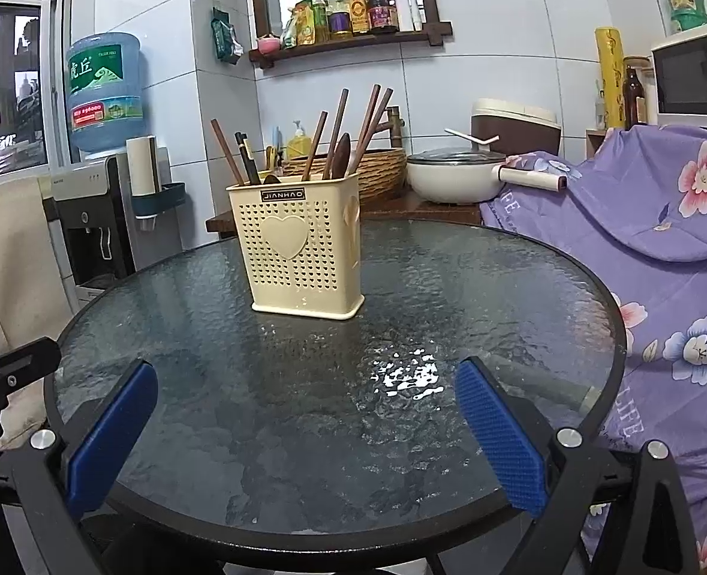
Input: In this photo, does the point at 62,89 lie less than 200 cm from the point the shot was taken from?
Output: yes
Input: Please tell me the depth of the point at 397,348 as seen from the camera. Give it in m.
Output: about 0.355 m
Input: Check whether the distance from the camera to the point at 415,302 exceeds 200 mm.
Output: yes
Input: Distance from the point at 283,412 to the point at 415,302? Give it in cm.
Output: about 22.5 cm
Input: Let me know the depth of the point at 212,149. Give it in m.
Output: about 1.057 m
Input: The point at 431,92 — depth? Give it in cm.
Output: about 117.3 cm
